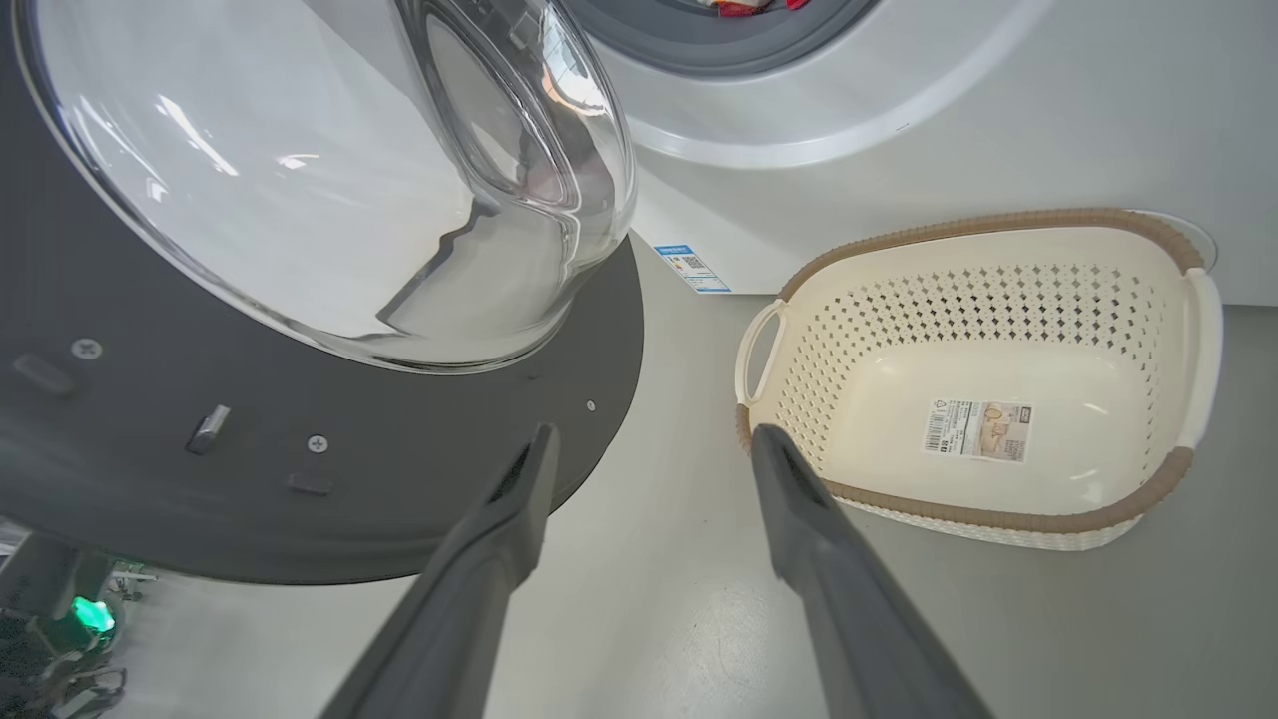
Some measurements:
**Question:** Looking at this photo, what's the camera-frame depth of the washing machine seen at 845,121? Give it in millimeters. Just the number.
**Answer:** 385

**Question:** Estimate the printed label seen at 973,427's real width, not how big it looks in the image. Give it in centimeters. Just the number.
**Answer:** 5.1

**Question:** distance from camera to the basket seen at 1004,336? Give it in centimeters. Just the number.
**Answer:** 44.4

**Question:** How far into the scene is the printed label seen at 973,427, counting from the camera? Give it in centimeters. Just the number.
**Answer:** 43.5

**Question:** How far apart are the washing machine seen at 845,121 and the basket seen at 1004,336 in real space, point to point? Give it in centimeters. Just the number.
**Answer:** 24.7

